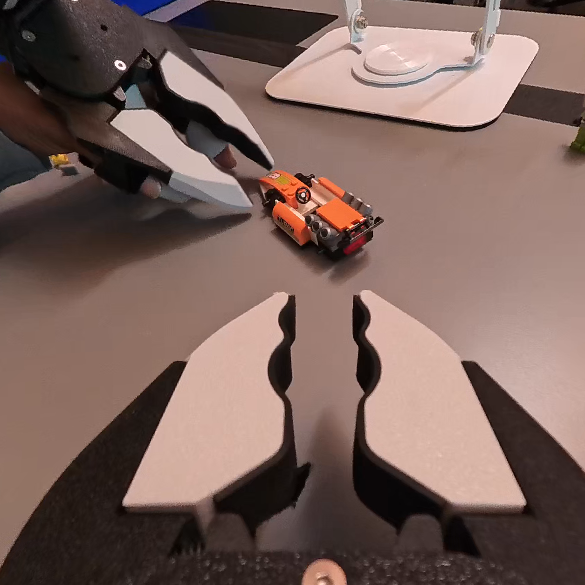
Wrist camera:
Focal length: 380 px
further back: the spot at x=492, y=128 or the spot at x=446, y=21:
The spot at x=446, y=21
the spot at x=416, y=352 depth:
0.094 m
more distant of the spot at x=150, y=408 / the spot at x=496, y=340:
The spot at x=496, y=340
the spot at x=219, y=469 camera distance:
0.067 m
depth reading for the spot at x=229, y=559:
0.050 m
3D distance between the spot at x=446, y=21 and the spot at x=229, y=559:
0.535 m
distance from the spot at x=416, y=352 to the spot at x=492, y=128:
0.272 m
